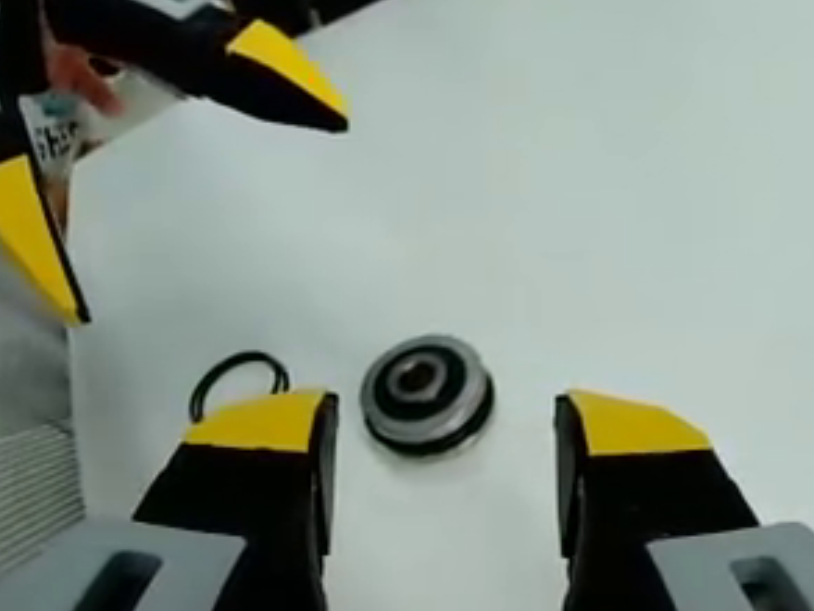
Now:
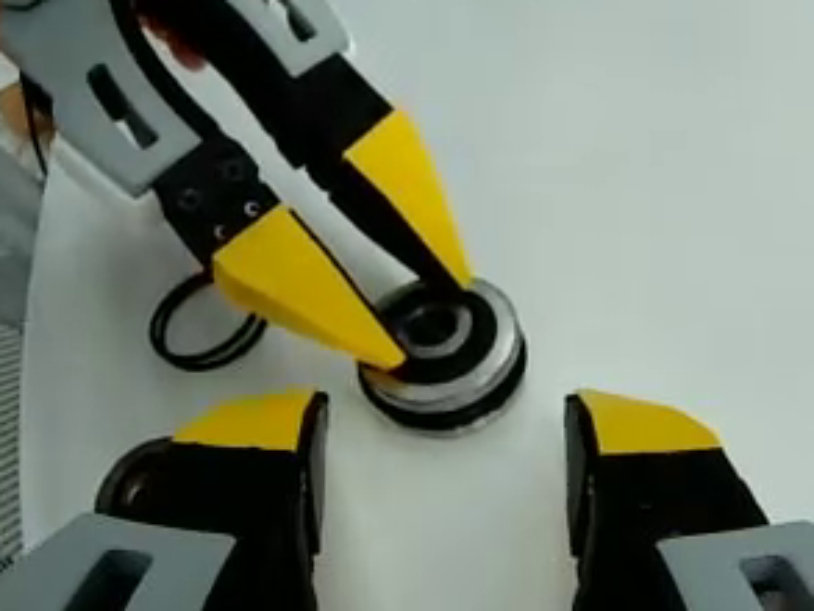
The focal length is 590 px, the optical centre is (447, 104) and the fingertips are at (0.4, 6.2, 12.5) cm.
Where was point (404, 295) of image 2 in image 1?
[389, 356]
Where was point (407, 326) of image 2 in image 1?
[393, 376]
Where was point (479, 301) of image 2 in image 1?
[450, 354]
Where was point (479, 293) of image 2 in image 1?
[450, 347]
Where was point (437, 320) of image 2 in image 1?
[418, 373]
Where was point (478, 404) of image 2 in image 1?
[460, 430]
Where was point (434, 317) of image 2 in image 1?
[415, 371]
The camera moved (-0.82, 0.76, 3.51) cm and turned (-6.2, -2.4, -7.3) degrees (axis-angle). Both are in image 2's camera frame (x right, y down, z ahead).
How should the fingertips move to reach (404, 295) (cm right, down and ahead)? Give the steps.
Match in image 1: (389, 356)
Lens distortion: too large to triangulate
Depth ≈ 14.7 cm
Right of the camera ≈ -1.1 cm
Down from the camera ≈ 5.0 cm
Offset = (right, down, depth) - fingertips = (-1.1, 5.0, 14.7) - (0.4, 6.2, 12.5) = (-1.5, -1.2, 2.2) cm
Between the fingers? no
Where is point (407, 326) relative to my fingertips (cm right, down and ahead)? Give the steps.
Match in image 1: (393, 376)
Lens distortion: too large to triangulate
Depth ≈ 13.8 cm
Right of the camera ≈ -1.0 cm
Down from the camera ≈ 5.5 cm
Offset = (right, down, depth) - fingertips = (-1.0, 5.5, 13.8) - (0.4, 6.2, 12.5) = (-1.4, -0.7, 1.3) cm
Between the fingers? maybe
